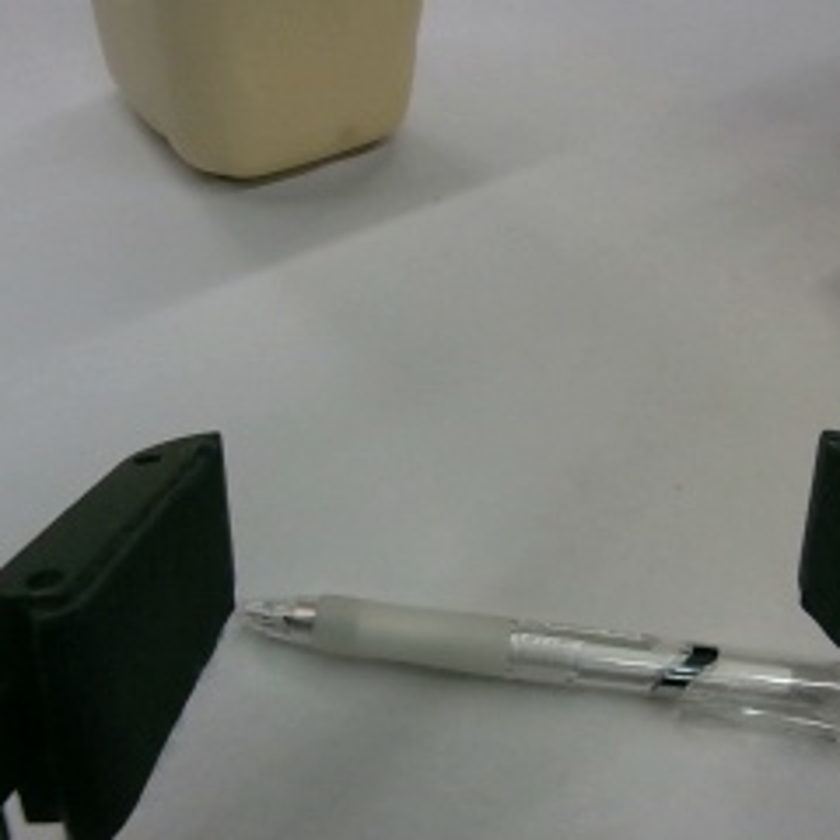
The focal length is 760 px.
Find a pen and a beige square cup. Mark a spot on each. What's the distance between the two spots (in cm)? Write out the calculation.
Pen: pixel (796, 698), depth ≈ 15.4 cm
Beige square cup: pixel (264, 78), depth ≈ 21.0 cm
Difference in the image plane ≈ 19.5 cm
Depth difference = 21.0 - 15.4 = 5.6 cm
Straight-line distance = √(difference in the image plane² + depth difference²) = √(19.5² + 5.6²) = 20.3 cm
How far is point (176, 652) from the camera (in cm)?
7.9
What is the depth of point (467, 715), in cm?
14.9
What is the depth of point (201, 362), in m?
0.196
